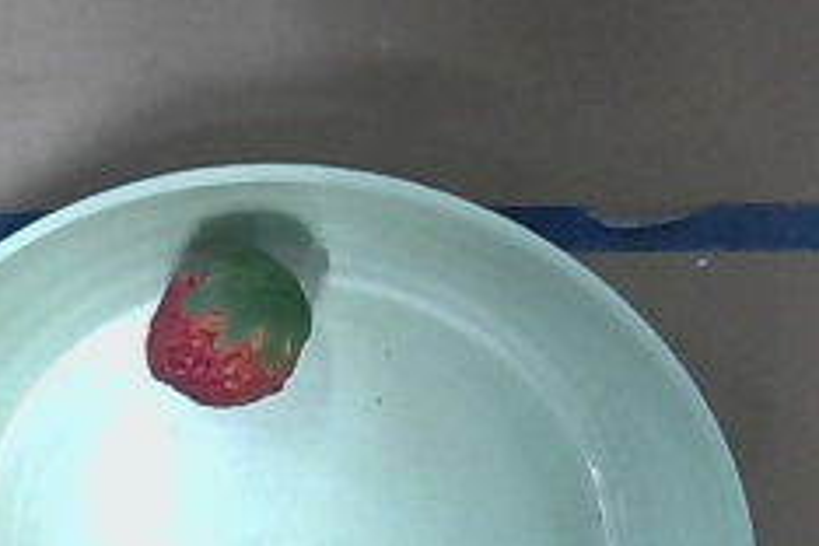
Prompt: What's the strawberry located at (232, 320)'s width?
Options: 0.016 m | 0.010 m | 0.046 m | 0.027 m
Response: 0.027 m

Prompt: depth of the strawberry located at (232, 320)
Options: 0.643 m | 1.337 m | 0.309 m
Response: 0.309 m

